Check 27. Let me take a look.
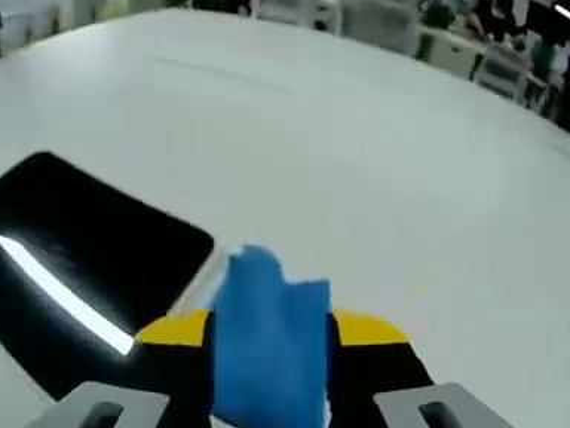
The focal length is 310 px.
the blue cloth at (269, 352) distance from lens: 0.155 meters
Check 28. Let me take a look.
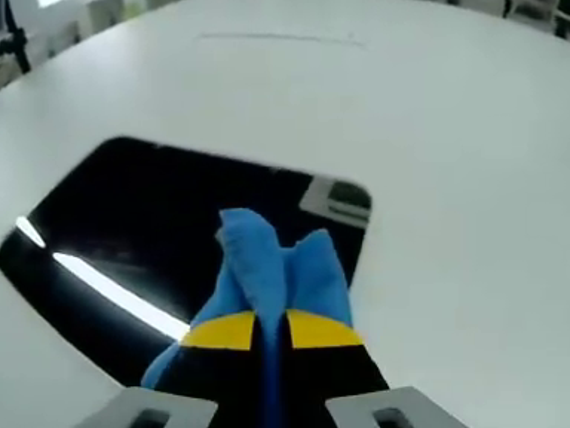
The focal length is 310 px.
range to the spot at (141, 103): 0.301 meters
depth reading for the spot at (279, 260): 0.124 meters
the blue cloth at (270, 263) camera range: 0.122 meters
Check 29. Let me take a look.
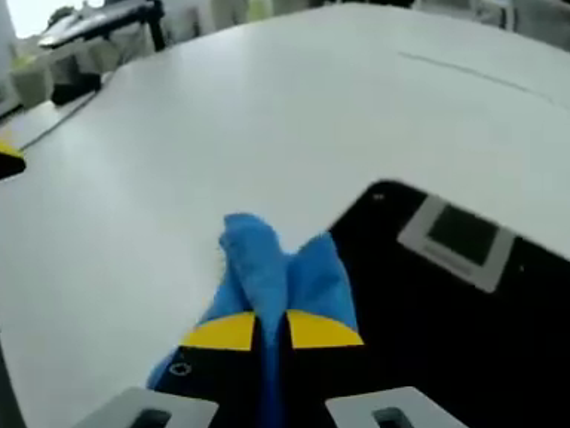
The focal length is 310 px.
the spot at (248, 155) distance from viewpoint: 0.241 meters
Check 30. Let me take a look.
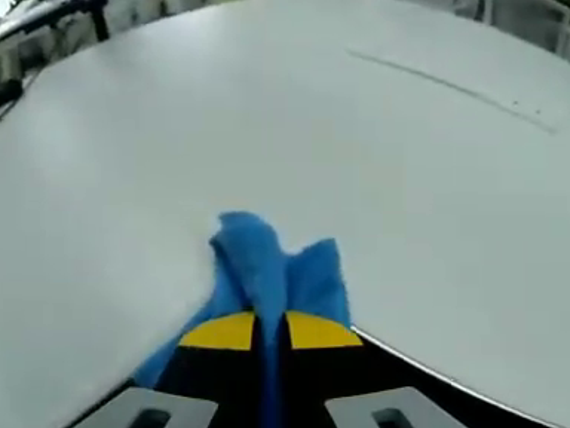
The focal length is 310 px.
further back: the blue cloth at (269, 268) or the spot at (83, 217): the spot at (83, 217)
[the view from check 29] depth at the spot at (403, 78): 0.347 meters
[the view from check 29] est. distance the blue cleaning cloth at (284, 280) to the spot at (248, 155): 0.142 meters
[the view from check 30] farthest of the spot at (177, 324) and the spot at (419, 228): the spot at (419, 228)
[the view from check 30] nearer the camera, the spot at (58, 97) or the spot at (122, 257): the spot at (122, 257)
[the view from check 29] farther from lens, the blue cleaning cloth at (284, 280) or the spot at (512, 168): the spot at (512, 168)
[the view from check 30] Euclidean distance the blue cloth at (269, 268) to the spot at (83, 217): 0.138 meters
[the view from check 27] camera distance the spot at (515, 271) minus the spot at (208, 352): 0.164 meters
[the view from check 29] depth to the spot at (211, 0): 3.467 meters
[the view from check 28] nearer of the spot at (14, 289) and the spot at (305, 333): the spot at (305, 333)
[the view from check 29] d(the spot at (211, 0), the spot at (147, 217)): 4.444 meters
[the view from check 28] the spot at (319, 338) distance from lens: 0.093 meters
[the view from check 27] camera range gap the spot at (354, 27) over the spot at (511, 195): 1.097 meters
